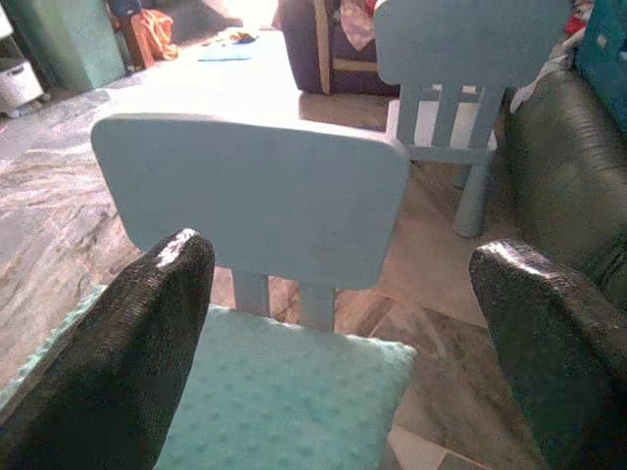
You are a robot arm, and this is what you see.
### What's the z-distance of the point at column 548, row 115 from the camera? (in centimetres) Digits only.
93.6

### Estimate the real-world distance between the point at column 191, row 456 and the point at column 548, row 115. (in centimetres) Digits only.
100.3

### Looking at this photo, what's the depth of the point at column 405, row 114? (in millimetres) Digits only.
1021

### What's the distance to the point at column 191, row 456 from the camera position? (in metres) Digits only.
0.351

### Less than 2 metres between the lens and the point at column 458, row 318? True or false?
True.

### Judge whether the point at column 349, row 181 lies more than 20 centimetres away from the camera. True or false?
True.

